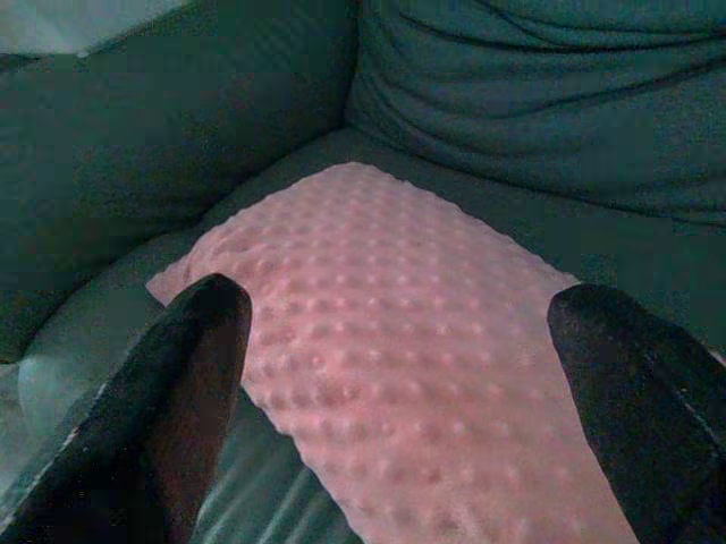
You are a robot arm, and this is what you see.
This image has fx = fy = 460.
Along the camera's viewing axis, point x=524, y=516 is 18.7 cm out.
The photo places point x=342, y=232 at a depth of 33.1 cm.
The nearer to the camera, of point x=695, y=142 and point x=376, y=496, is point x=376, y=496.
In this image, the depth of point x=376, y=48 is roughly 52.2 cm.
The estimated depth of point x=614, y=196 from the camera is 44.3 cm.
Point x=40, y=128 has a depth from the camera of 42.0 cm.
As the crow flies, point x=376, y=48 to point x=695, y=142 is 33.7 cm.
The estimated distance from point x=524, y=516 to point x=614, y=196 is 35.7 cm.
